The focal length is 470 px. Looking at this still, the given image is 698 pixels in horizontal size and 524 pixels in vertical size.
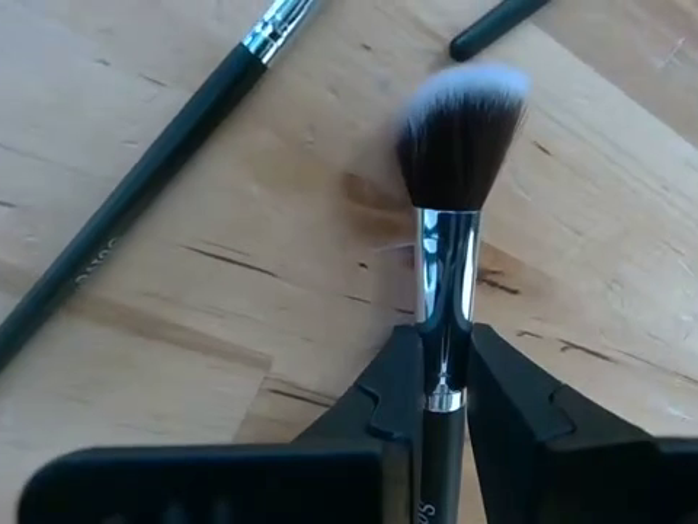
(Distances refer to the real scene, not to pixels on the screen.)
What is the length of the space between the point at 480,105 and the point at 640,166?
0.04 metres

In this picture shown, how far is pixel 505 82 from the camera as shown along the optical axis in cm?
9.3

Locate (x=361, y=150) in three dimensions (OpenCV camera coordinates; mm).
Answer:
(3, -22, 94)

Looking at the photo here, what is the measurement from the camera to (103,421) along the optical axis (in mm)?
103

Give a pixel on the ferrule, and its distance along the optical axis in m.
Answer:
[441,350], 0.100 m

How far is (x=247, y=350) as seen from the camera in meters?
0.10

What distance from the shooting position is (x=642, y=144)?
0.10 metres

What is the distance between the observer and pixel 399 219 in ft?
0.33

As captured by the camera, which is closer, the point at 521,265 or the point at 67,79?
the point at 67,79

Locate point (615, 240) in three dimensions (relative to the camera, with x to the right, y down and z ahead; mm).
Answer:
(65, -5, 108)

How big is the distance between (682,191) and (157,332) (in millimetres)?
124

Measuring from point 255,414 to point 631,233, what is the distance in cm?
9.9

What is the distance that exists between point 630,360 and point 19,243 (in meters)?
0.14

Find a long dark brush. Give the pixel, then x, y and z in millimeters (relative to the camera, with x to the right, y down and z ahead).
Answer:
(147, 160), at (-36, -18, 89)

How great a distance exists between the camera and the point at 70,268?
92mm

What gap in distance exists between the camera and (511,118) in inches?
3.70

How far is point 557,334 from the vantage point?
113 mm
